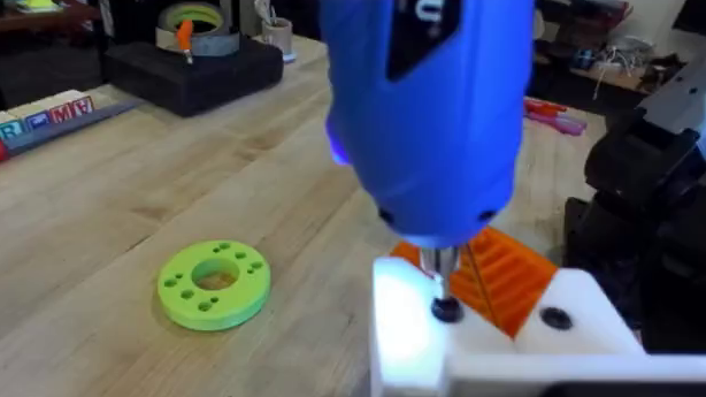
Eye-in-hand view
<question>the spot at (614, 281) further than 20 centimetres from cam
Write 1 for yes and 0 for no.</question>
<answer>1</answer>
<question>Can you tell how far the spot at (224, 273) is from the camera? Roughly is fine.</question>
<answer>approx. 37 centimetres</answer>
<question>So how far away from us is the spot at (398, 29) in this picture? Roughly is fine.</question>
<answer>approx. 8 centimetres</answer>
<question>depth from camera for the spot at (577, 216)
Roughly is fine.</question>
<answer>approx. 50 centimetres</answer>
